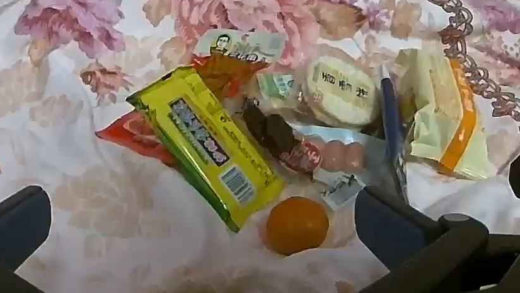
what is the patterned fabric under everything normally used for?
it's normally used to cover a bed or other surface.
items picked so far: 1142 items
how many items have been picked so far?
1142 items
How wide does the round rice-cracker pack at column 342, row 91 measure in millimetres? A rough figure will do. Answer in JSON.
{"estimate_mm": 73}
Determine the distance from the cream-and-orange packet at column 446, row 115 to the round rice-cracker pack at column 342, row 91. Give it in millimetres. A rough figure will do. Answer in JSON.
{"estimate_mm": 88}
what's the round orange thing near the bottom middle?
looks like an orange or similar citrus fruit
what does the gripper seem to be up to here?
probably picking up items from a pile
